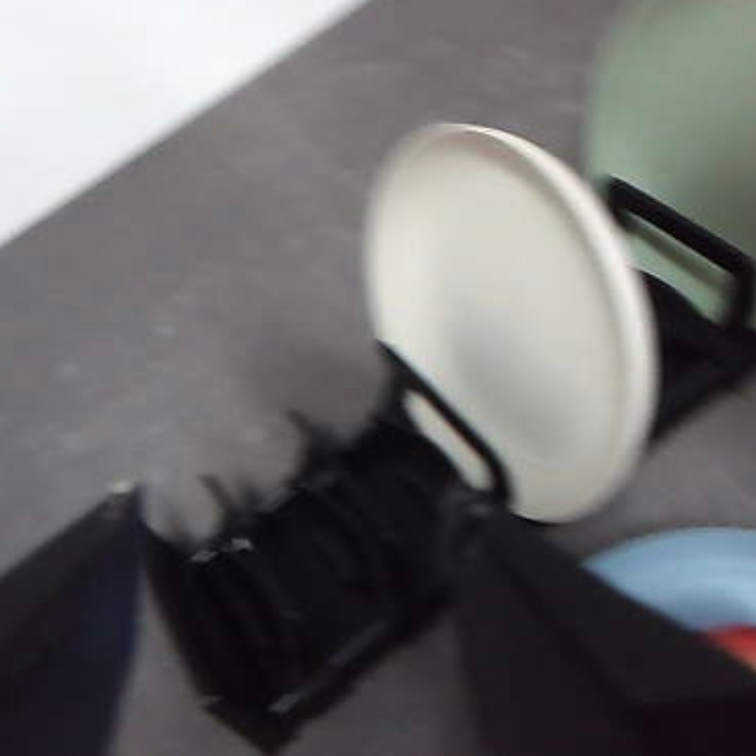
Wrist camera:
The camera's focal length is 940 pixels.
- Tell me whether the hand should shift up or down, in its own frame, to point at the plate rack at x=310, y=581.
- down
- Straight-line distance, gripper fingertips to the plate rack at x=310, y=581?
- 392 mm
